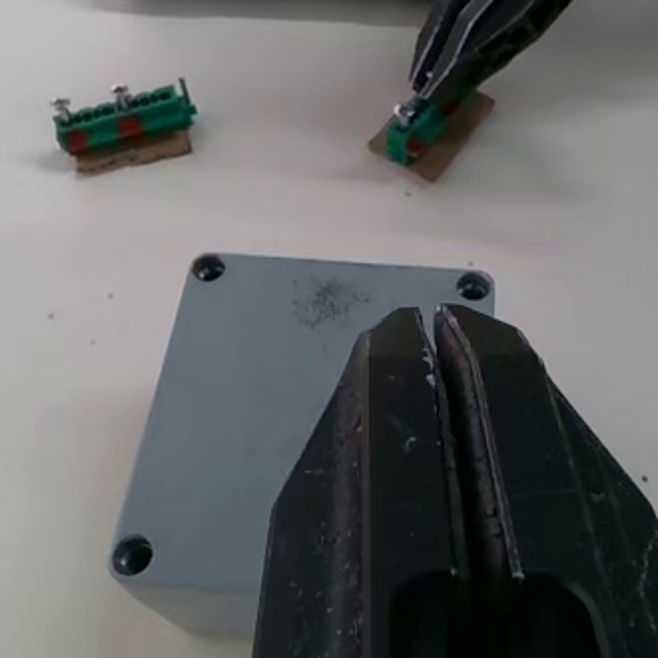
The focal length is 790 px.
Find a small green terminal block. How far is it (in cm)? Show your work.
Location: (160, 112)
Edge pixels: (57, 130), (189, 101)
Span in the image = √((189 − 57)² + (130 − 101)²) = 135 px
True span ≈ 4.7 cm
Distance = focal length × true span ÷ span in the image = 790 × 4.7 ÷ 135 = 27.5 cm
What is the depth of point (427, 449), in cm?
6.6
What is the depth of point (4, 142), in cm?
29.5
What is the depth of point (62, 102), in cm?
26.9
